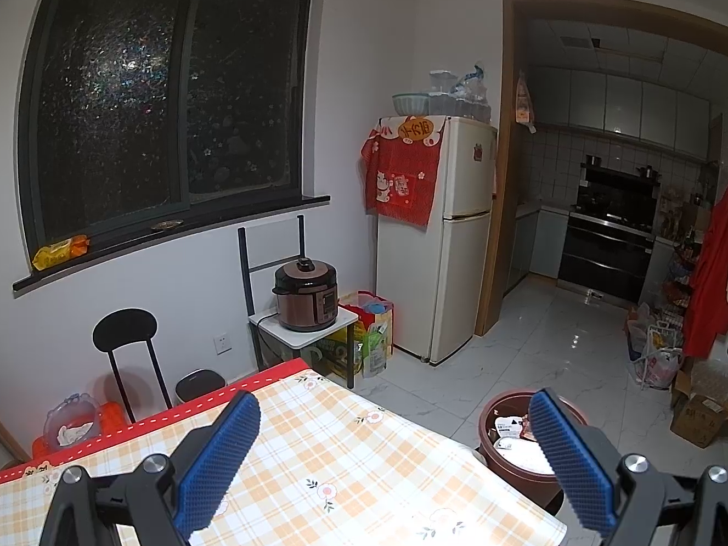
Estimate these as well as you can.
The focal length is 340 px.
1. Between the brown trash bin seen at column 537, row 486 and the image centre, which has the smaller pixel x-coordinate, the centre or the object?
The centre.
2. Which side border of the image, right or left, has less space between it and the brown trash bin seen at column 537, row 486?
Right.
